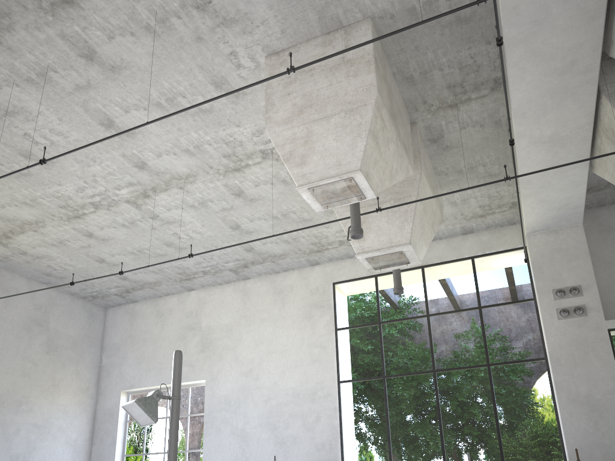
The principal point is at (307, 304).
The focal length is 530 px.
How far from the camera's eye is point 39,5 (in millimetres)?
8156

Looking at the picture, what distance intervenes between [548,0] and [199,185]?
27.4ft

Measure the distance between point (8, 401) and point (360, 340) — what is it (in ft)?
62.2

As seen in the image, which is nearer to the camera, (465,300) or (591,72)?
(591,72)

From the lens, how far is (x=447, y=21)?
8.67 meters

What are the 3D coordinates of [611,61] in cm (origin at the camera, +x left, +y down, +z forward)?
(-546, -435, 948)

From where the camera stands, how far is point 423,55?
9332 mm

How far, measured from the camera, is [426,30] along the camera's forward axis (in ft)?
28.9

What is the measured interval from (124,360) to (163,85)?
12618mm

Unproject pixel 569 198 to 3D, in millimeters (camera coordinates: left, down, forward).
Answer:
(-6290, -2532, 12657)

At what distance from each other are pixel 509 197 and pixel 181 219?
890 centimetres

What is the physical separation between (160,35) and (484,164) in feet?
25.3

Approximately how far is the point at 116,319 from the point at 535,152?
52.9 feet

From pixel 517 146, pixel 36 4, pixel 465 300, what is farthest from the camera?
pixel 465 300

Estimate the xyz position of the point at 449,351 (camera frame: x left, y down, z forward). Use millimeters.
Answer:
(-8563, 2872, 31804)

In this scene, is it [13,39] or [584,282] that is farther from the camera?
[584,282]

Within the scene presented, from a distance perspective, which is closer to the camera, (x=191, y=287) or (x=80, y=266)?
(x=80, y=266)

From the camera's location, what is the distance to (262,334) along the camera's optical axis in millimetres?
17810

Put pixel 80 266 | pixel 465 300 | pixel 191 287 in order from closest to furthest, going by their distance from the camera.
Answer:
pixel 80 266
pixel 191 287
pixel 465 300

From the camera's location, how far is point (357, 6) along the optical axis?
835cm

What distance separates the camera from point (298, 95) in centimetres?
865

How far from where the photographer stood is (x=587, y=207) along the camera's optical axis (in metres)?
14.6

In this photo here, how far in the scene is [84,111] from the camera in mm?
10425
